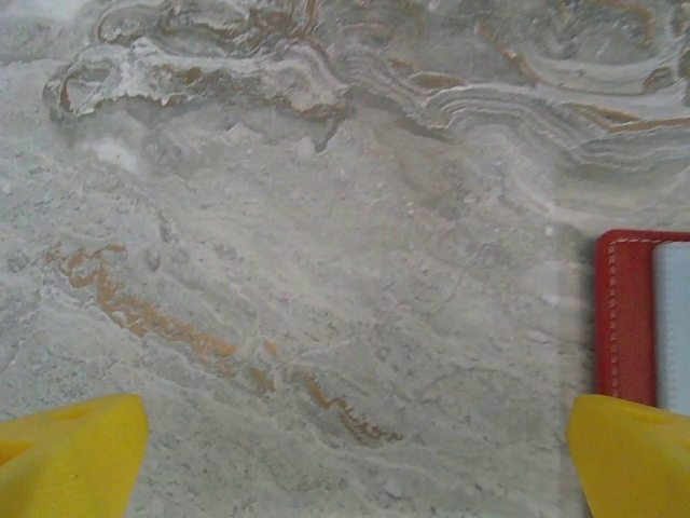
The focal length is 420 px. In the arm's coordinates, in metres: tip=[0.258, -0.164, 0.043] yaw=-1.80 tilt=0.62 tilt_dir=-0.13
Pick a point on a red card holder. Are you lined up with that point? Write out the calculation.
Red card holder: at (623, 280)
Where the gripper would land if it went straight down: (363, 398)
Error right in the image ≈ 0.072 m
Error up in the image ≈ 0.033 m
Image right, in the arm's axes = (cos(yaw), sin(yaw)) = (cos(-1.80), sin(-1.80)) = (-0.227, -0.974)
Image up, in the arm's axes = (-sin(yaw), cos(yaw)) = (0.974, -0.227)
Move = error right × image right + error up × image up = 0.072 × (-0.227, -0.974) + 0.033 × (0.974, -0.227) = (0.016, -0.078) m
New position = tip + move = (0.258, -0.164) + (0.016, -0.078) = (0.274, -0.242) m
Length of the move = √(0.016² + (-0.078)²) = 0.080 m
Lined up (within 0.02 m)? 0.080 ≥ 0.02, so no
